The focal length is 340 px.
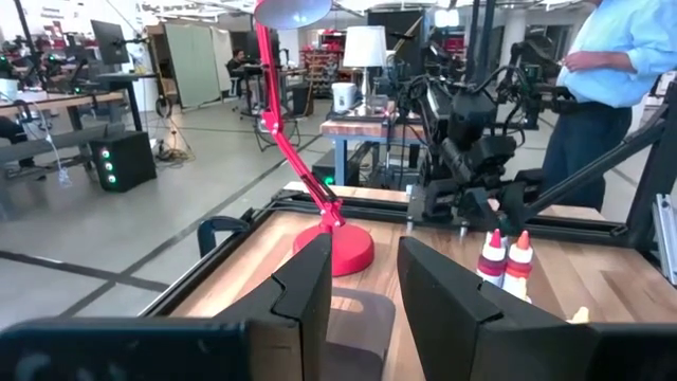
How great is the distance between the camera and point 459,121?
53.3 centimetres

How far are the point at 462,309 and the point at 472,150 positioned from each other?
490 millimetres

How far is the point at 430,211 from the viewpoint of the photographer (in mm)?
705

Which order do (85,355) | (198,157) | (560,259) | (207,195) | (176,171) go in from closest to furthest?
(85,355) < (560,259) < (207,195) < (176,171) < (198,157)

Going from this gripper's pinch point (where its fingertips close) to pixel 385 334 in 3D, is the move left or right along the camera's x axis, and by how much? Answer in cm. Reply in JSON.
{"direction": "right", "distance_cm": 4.4}

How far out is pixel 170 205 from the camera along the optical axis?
3.053 m

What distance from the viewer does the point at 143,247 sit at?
2415mm

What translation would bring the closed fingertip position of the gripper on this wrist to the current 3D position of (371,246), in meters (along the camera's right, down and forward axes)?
(0.046, 0.076, 0.510)

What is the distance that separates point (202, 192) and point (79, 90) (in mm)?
1653

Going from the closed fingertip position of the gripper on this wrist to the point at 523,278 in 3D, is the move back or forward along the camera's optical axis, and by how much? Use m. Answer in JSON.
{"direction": "forward", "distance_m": 0.351}

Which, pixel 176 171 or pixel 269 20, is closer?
pixel 269 20

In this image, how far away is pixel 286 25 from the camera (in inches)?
20.80

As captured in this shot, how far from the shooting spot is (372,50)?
2010mm

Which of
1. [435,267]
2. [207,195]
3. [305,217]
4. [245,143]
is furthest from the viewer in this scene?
[245,143]

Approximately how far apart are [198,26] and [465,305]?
5.937 m

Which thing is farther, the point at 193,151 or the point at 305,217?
the point at 193,151

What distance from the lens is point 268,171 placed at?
3.914 m

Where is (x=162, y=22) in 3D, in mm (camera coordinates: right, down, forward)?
(-2434, -2327, 4626)

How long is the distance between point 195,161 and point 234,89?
203.9 cm

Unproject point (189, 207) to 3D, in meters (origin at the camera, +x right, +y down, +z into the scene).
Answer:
(-1.338, 0.128, 3.027)

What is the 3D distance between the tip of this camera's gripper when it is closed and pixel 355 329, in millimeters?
352

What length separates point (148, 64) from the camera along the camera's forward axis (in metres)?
4.564

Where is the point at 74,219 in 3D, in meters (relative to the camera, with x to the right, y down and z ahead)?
(-2.209, 0.217, 2.812)

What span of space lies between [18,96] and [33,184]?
110.7cm

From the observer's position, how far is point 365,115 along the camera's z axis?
2020 mm

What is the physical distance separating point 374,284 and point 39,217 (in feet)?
11.364

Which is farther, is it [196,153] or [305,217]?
[196,153]
